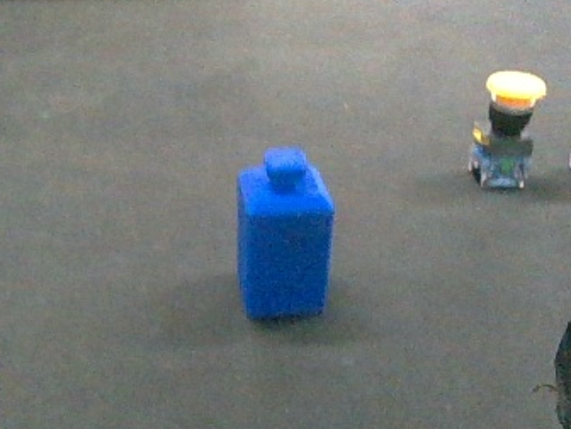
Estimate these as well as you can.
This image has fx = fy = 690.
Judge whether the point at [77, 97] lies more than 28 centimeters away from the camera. yes
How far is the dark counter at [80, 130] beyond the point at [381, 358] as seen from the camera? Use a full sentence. Measured from the camera, the dark counter at [80, 130] sits behind the point at [381, 358] by 23.5 centimeters.
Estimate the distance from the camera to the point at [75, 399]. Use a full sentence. The camera is separated from the point at [75, 399] by 33.4 centimeters.
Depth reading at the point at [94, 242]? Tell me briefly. The depth at the point at [94, 242] is 45.0 centimeters.
